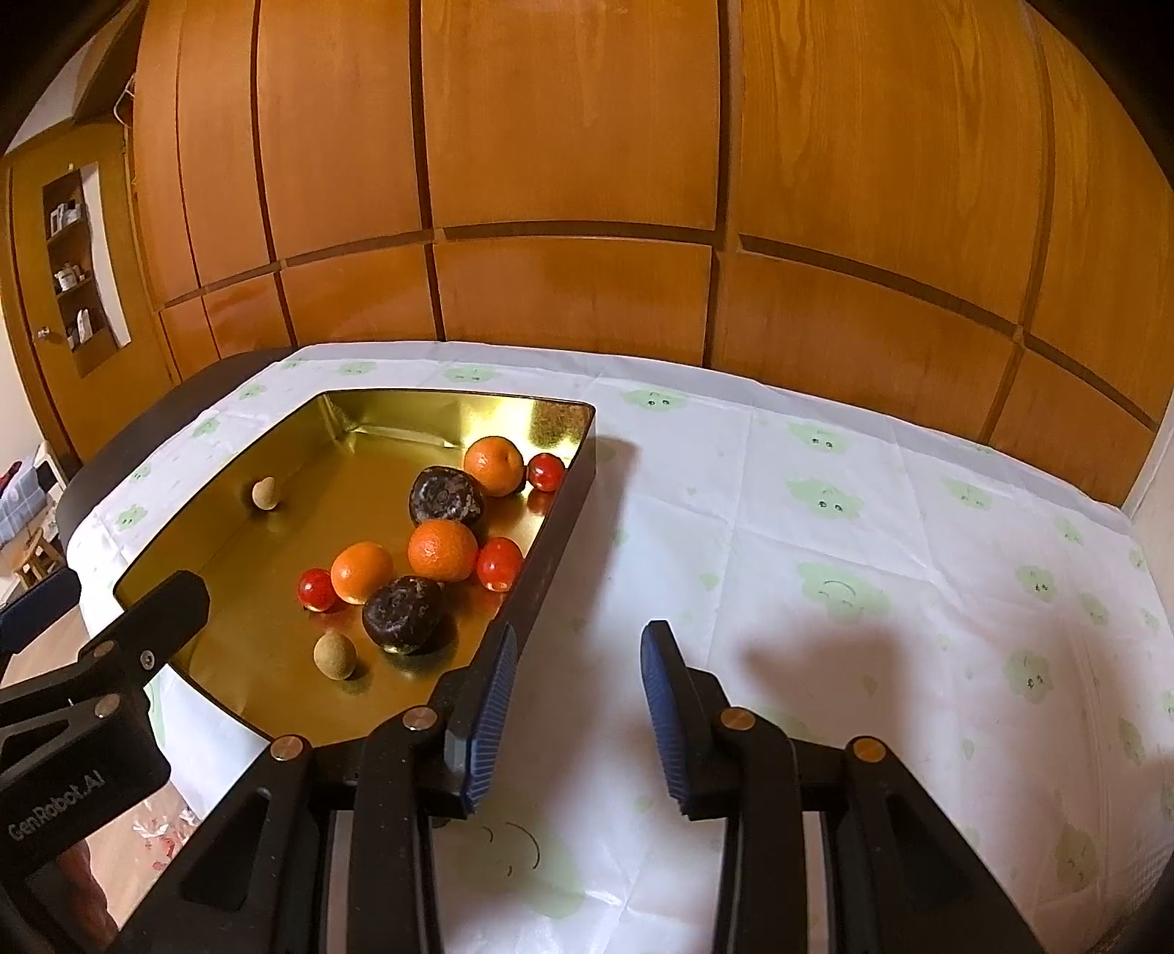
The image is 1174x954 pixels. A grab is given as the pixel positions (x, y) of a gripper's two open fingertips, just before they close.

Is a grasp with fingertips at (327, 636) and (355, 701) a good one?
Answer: Yes

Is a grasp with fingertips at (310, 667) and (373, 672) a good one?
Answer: Yes

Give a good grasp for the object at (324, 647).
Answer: [[311, 661], [376, 666]]

